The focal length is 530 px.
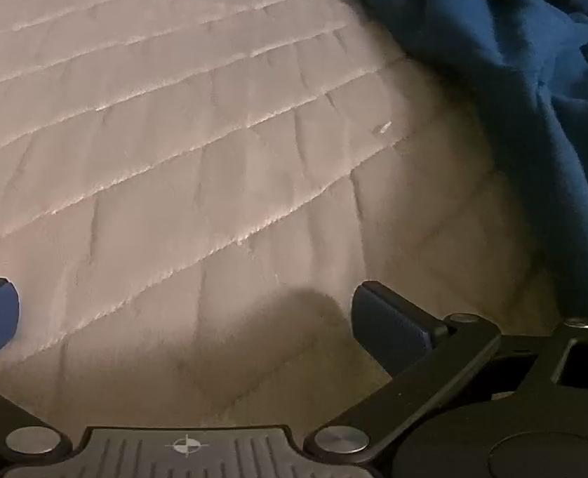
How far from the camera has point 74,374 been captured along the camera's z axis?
12.2cm

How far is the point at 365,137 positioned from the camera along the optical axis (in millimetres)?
201

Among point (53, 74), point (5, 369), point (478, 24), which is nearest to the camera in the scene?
point (5, 369)

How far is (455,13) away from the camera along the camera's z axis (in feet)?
0.772

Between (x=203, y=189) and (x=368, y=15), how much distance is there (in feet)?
0.535

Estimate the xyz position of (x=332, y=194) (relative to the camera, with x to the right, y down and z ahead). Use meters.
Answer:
(0.014, -0.015, 0.179)

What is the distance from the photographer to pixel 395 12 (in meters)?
0.260

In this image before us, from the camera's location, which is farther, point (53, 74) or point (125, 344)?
point (53, 74)

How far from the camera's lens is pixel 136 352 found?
13.0cm

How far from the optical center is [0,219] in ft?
0.463

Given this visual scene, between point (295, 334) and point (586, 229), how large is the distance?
94 mm

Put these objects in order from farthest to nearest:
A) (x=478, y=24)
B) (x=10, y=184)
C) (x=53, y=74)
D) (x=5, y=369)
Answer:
(x=478, y=24)
(x=53, y=74)
(x=10, y=184)
(x=5, y=369)

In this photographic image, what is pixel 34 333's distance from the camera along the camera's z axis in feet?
0.411

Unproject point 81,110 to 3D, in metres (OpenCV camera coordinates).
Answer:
(-0.078, -0.047, 0.176)

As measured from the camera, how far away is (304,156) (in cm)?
18.7

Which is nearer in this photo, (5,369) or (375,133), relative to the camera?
(5,369)

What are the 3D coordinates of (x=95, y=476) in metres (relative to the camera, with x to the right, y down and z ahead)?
(-0.022, 0.029, 0.054)

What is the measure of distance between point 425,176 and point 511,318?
6.4 centimetres

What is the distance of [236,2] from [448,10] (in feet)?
0.363

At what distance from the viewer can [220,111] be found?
0.193 metres

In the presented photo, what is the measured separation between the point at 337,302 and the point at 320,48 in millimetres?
135

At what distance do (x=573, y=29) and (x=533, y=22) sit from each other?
0.148 ft

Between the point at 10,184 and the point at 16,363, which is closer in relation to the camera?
the point at 16,363
